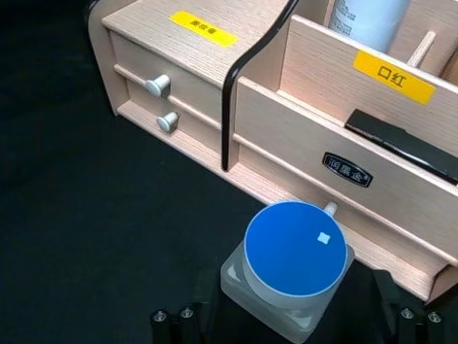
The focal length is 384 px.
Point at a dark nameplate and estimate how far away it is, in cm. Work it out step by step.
Location: (347, 169)
Endpoints: (324, 156), (369, 183)
Apparent span = √((369 - 324)² + (183 - 156)²) = 52 px
Physical span ≈ 3.0 cm
Distance from the camera = focal length × physical span / apparent span = 384 × 3.0 / 52 = 22.2 cm
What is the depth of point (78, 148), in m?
0.284
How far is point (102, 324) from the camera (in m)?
0.214
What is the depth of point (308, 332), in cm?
19.7
